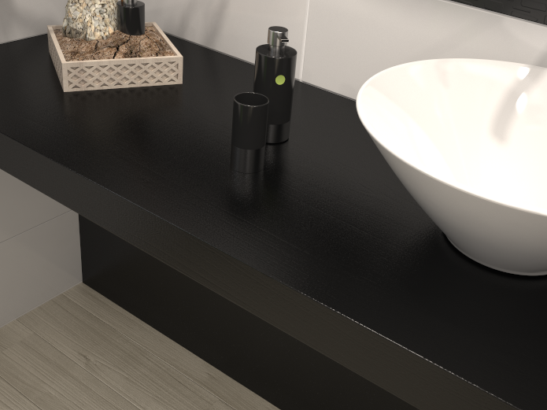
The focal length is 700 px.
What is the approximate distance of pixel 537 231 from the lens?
0.85 metres

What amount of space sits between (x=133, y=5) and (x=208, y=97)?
0.90 ft

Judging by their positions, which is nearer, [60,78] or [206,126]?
[206,126]

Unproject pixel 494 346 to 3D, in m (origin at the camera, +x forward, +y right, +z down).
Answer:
(0.92, 0.29, 0.19)

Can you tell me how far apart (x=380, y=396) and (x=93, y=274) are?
3.40ft

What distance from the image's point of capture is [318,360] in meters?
1.75

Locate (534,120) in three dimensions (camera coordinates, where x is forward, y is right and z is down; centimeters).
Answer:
(124, 48, -15)

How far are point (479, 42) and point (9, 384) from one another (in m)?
1.49

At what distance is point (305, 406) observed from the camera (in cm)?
185

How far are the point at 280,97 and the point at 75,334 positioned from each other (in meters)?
1.14

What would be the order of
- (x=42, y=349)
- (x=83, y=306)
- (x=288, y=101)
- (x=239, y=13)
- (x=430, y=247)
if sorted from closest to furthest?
(x=430, y=247), (x=288, y=101), (x=239, y=13), (x=42, y=349), (x=83, y=306)

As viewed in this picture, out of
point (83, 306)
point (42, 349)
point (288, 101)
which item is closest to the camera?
point (288, 101)

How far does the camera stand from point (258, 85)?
133 centimetres

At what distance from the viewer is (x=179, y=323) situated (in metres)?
2.06

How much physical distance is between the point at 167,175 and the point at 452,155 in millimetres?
506

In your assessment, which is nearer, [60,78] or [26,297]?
[60,78]

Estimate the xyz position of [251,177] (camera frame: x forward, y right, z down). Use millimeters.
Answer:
(1260, -39, -50)

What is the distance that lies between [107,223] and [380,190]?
0.48m

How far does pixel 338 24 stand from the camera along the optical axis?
5.10 feet

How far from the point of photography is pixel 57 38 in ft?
5.34

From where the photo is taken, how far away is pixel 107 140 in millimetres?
1341

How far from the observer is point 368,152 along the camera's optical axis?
138 cm

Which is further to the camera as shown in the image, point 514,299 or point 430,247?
point 430,247
